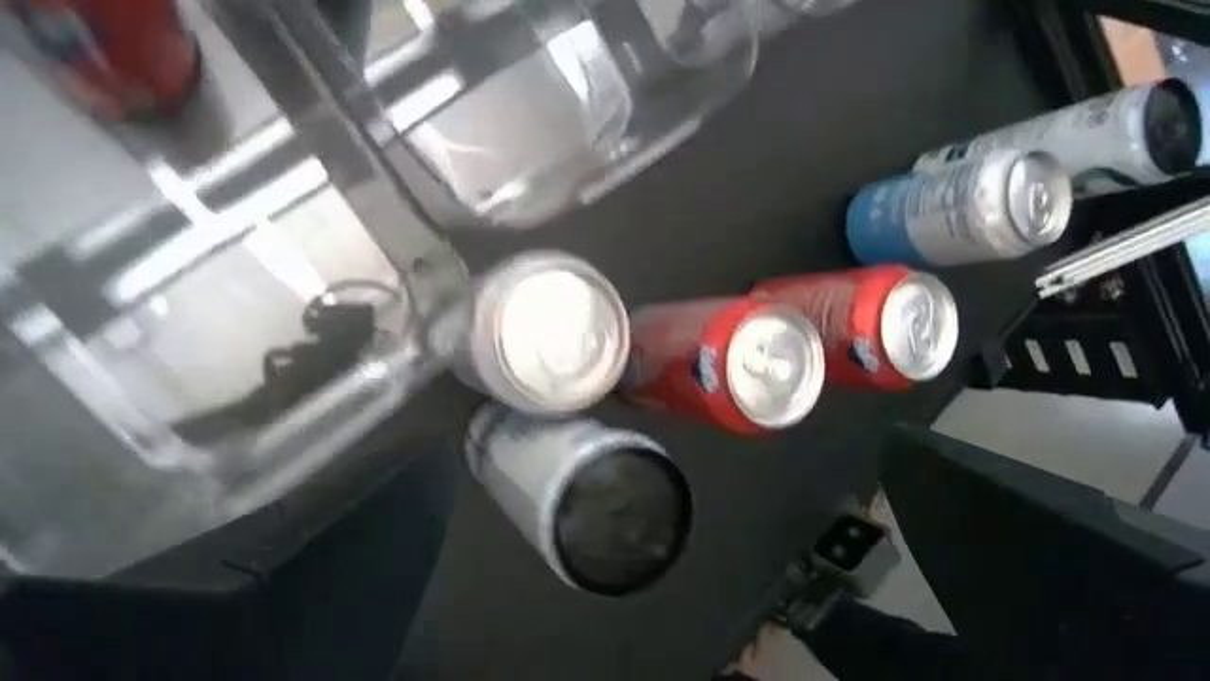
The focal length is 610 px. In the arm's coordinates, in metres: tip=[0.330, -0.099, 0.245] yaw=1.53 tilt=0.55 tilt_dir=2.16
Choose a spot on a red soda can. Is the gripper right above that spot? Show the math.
Red soda can: at (880, 309)
Spot straight below the gripper: (473, 383)
Gap right in the picture ~ 0.195 m
Gap up in the picture ~ 0.030 m
Picture right, in the arm's axes = (cos(yaw), sin(yaw)) = (cos(1.53), sin(1.53)) = (0.041, 0.999)
Picture up, in the arm's axes = (-sin(yaw), cos(yaw)) = (-0.999, 0.041)
Move = gap right * picture right + gap up * picture up = 0.195 * (0.041, 0.999) + 0.030 * (-0.999, 0.041) = (-0.022, 0.196) m
Target = tip + move = (0.330, -0.099) + (-0.022, 0.196) = (0.308, 0.097) m
Distance to move = sqrt((-0.022)**2 + 0.196**2) = 0.197 m
Lined up (within 0.02 m)? 0.197 >= 0.02, so no
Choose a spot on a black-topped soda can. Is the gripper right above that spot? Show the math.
Black-topped soda can: at (581, 479)
Spot straight below the gripper: (473, 383)
Gap right in the picture ~ 0.023 m
Gap up in the picture ~ -0.029 m
Picture right, in the arm's axes = (cos(yaw), sin(yaw)) = (cos(1.53), sin(1.53)) = (0.041, 0.999)
Picture up, in the arm's axes = (-sin(yaw), cos(yaw)) = (-0.999, 0.041)
Move = gap right * picture right + gap up * picture up = 0.023 * (0.041, 0.999) + (-0.029) * (-0.999, 0.041) = (0.030, 0.022) m
Target = tip + move = (0.330, -0.099) + (0.030, 0.022) = (0.360, -0.077) m
Distance to move = sqrt(0.030**2 + 0.022**2) = 0.037 m
Lined up (within 0.02 m)? 0.037 >= 0.02, so no
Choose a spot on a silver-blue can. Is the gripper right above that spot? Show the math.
Silver-blue can: at (980, 210)
Spot straight below the gripper: (473, 383)
Gap right in the picture ~ 0.289 m
Gap up in the picture ~ 0.087 m
Picture right, in the arm's axes = (cos(yaw), sin(yaw)) = (cos(1.53), sin(1.53)) = (0.041, 0.999)
Picture up, in the arm's axes = (-sin(yaw), cos(yaw)) = (-0.999, 0.041)
Move = gap right * picture right + gap up * picture up = 0.289 * (0.041, 0.999) + 0.087 * (-0.999, 0.041) = (-0.075, 0.292) m
Target = tip + move = (0.330, -0.099) + (-0.075, 0.292) = (0.255, 0.193) m
Distance to move = sqrt((-0.075)**2 + 0.292**2) = 0.301 m
Lined up (within 0.02 m)? 0.301 >= 0.02, so no
